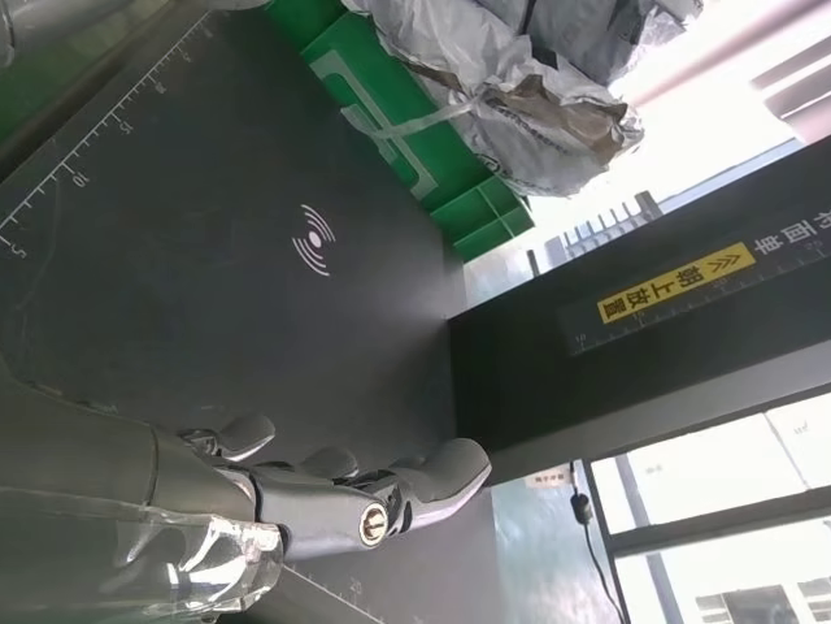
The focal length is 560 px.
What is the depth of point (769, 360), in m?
0.288
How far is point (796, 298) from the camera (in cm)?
29.6
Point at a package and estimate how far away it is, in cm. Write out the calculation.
Location: (509, 90)
Edges: (450, 121), (519, 37)
Size in the image = sqrt((519 - 450)^2 + (121 - 37)^2) = 109 px
True size: about 9.4 cm
Distance from the camera = focal length * true size / size in the image = 560 * 9.4 / 109 = 48.3 cm
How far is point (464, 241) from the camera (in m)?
0.605
